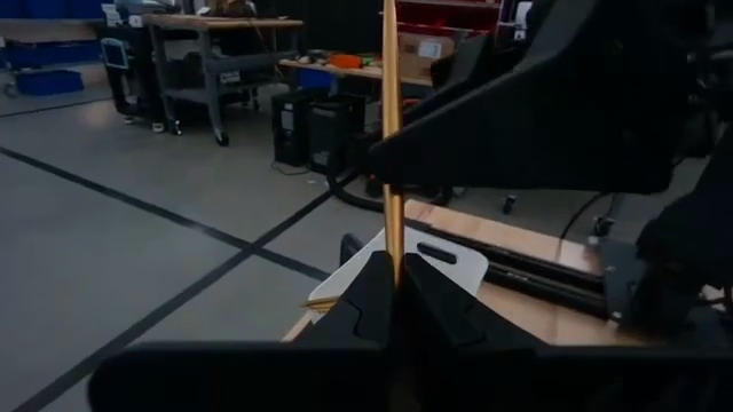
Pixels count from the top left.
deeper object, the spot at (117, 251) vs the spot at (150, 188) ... spot at (150, 188)
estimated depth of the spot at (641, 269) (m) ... 0.53
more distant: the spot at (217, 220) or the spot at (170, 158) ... spot at (170, 158)
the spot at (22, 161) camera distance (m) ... 2.85
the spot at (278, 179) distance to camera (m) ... 2.82
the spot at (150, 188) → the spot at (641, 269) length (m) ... 2.83
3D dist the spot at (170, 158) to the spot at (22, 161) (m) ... 1.07
